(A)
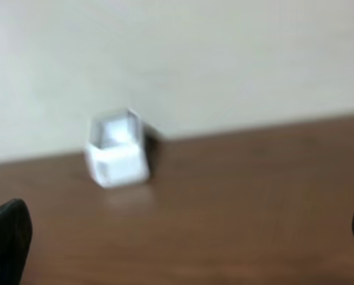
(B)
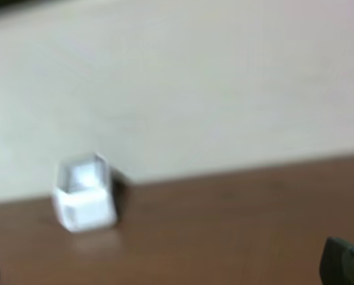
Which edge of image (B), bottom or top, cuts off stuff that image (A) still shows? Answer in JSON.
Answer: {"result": "bottom"}
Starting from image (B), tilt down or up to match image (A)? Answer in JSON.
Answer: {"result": "down"}
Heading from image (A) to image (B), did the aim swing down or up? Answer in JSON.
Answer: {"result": "up"}
